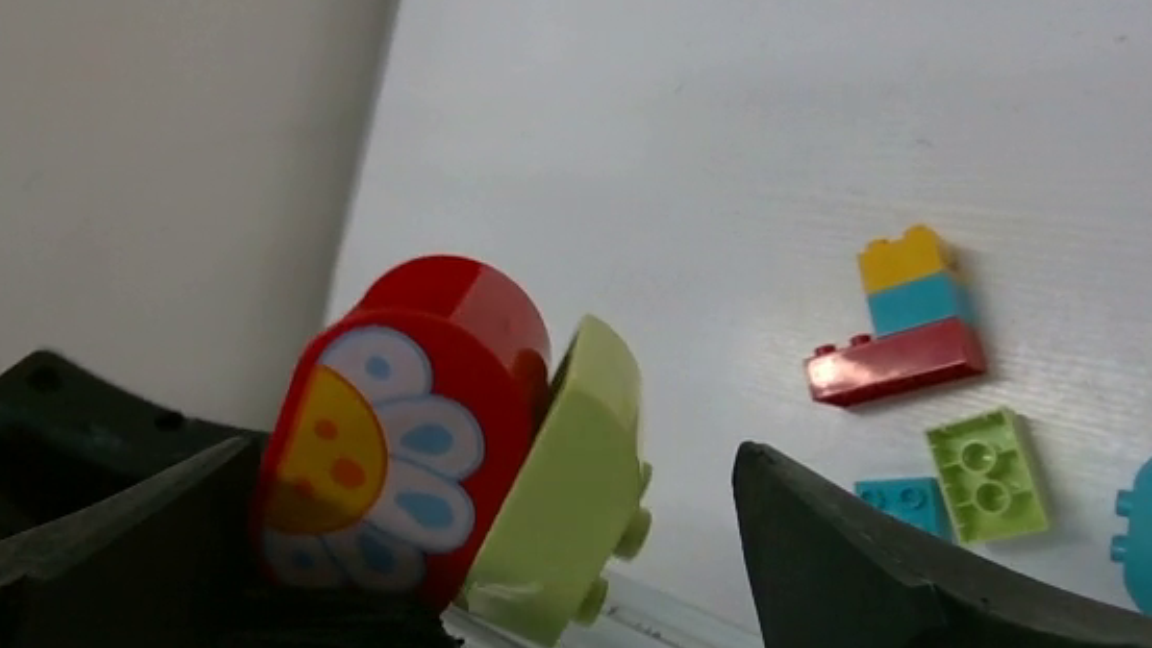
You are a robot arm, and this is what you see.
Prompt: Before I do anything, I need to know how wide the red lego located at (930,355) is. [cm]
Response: Something like 2.4 centimeters.

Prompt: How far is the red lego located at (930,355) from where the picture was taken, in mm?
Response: Roughly 322 millimeters.

